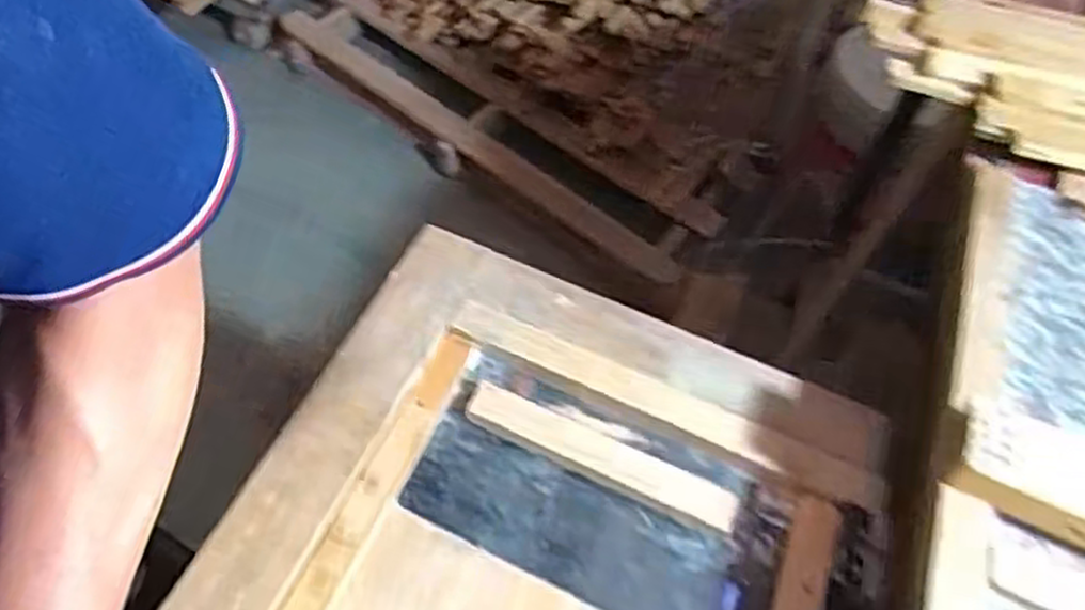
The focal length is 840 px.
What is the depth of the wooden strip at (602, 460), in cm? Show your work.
Edge pixels: (470, 396), (733, 519)
True size ≈ 22.0 cm
Apparent size = √((733 − 470)² + (519 − 396)²) = 290 px
Depth = focal length × true size ÷ apparent size = 840 × 22.0 ÷ 290 = 63.7 cm
